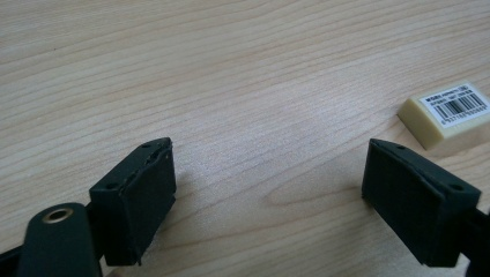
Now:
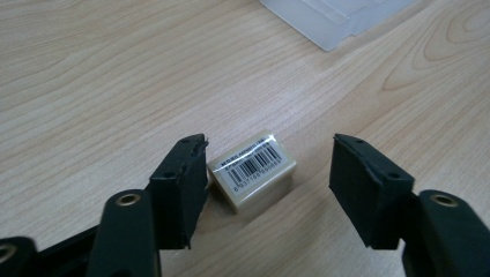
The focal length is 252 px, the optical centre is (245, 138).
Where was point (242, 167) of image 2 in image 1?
[447, 106]
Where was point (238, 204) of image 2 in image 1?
[446, 136]
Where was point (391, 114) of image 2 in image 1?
out of view
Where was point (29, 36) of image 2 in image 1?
out of view
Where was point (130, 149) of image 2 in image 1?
[322, 77]
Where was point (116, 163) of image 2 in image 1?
[311, 85]
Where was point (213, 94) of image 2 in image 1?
[394, 47]
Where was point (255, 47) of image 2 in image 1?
[434, 13]
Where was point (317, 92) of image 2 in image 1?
out of view
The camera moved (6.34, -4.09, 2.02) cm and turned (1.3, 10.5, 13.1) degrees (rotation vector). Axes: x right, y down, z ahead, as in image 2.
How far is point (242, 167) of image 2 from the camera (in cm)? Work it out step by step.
Same point in image 1: (447, 106)
Lens distortion: small
Corrected for the turn = (447, 106) rotated by (-1.3, -10.5, -13.1) degrees = (370, 80)
Shift in x = 370 - 242 = 128 px
Pixels from centre = 370 - 245 = 125 px
Depth = (focal length * move right - pixels from centre * move ahead) / shift = (252 * 6.34 - 125 * 2.02) / 128 = (1597.68 - 252.5) / 128 = 1345.18 / 128 = 10.5 cm
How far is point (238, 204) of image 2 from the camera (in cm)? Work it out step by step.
Same point in image 1: (446, 136)
Lens distortion: small
Corrected for the turn = (446, 136) rotated by (-1.3, -10.5, -13.1) degrees = (375, 106)
Shift in x = 375 - 238 = 137 px
Pixels from centre = 375 - 245 = 130 px
Depth = (focal length * move right - pixels from centre * move ahead) / shift = (252 * 6.34 - 130 * 2.02) / 137 = (1597.68 - 262.6) / 137 = 1335.08 / 137 = 9.7 cm
